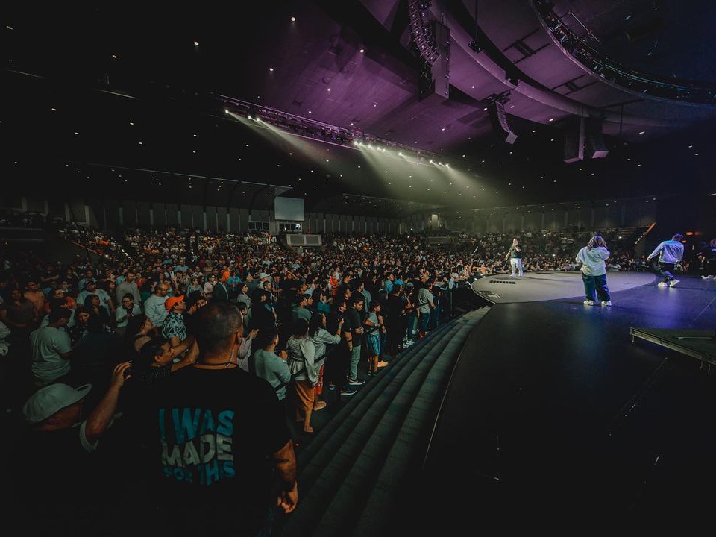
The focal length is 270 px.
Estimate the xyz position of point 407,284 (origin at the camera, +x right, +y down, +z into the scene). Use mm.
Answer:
(1105, 366, 6292)

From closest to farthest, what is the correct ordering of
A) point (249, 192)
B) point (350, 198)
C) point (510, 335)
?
point (510, 335) < point (249, 192) < point (350, 198)

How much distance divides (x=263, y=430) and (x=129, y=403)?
230cm

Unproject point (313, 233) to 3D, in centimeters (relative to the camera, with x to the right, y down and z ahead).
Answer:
(-458, -347, 2649)

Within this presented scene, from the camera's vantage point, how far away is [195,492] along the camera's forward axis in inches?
43.1

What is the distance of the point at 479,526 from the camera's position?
4.13ft

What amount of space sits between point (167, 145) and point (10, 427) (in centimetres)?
1160

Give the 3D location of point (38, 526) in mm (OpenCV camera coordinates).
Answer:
(-1955, 1568, 1535)

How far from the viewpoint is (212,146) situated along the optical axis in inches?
450

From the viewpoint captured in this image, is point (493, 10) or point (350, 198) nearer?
point (493, 10)

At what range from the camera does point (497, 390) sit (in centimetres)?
230

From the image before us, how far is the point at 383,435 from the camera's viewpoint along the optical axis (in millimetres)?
2279

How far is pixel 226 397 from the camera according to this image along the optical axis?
3.54 feet

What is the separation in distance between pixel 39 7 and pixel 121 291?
5901 millimetres

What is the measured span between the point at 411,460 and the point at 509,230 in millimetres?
29421

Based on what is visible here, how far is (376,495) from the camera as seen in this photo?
5.30 ft

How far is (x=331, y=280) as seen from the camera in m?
7.24

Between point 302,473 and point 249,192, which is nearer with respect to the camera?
point 302,473

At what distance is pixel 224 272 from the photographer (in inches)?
287

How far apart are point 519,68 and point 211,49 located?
332 inches

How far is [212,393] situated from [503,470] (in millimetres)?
1575

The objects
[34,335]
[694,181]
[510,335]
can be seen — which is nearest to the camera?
[34,335]

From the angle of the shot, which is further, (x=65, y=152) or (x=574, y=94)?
(x=65, y=152)
